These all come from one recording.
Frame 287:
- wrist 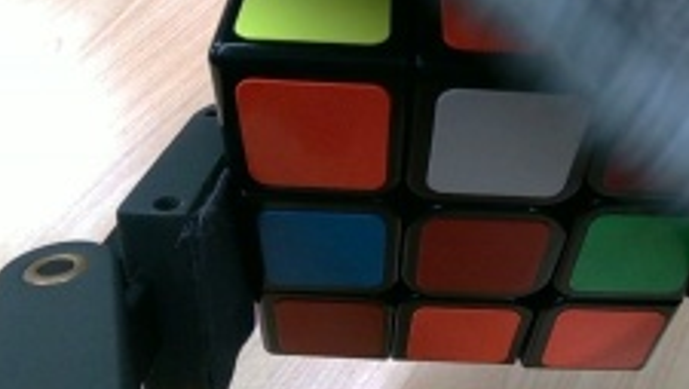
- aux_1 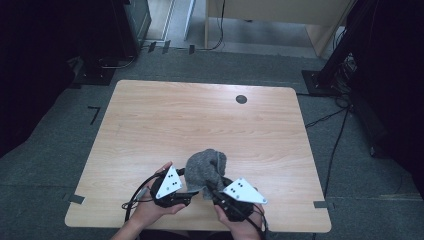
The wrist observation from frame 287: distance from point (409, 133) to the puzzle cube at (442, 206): 0.5 in
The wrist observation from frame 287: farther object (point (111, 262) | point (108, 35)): Point (108, 35)
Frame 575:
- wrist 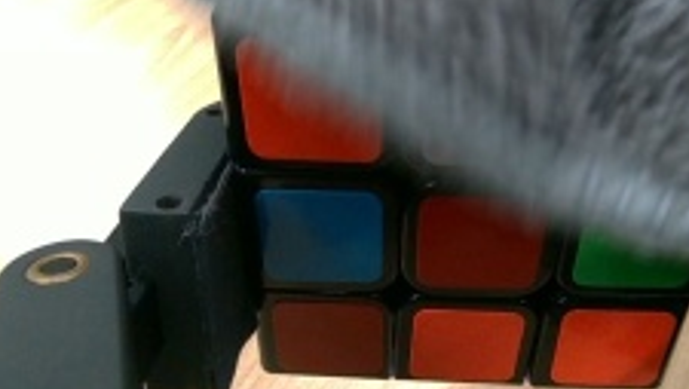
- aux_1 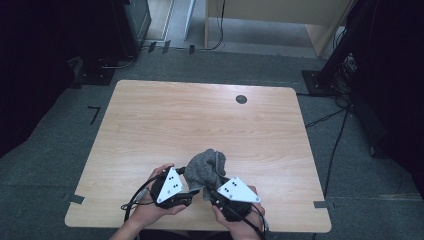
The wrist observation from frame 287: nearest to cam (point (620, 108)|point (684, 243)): Point (620, 108)
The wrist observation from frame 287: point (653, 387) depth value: 6.5 in
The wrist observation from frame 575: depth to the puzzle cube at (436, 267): 3.6 in
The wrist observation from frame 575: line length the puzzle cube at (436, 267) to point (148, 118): 8.9 in
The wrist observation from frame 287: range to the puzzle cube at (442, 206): 3.2 in
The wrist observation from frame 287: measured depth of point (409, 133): 2.9 in
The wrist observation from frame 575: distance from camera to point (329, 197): 3.4 in
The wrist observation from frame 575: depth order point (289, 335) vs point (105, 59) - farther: Point (105, 59)
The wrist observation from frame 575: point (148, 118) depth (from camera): 11.5 in
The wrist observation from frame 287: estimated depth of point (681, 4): 2.6 in
